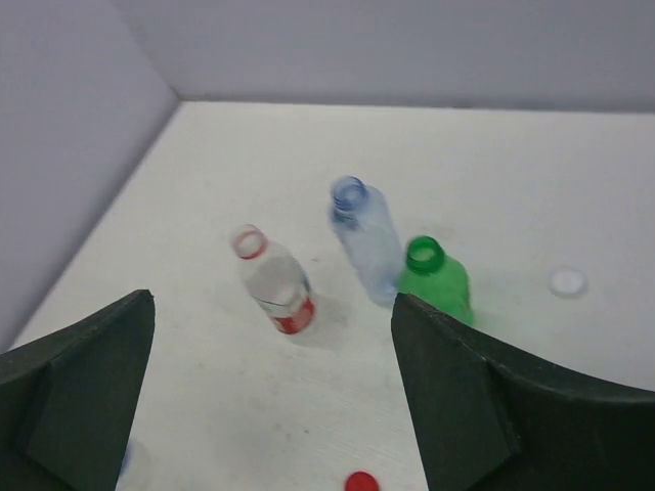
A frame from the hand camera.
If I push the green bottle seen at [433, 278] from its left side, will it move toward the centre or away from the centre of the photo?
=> away from the centre
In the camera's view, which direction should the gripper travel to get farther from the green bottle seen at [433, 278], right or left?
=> left
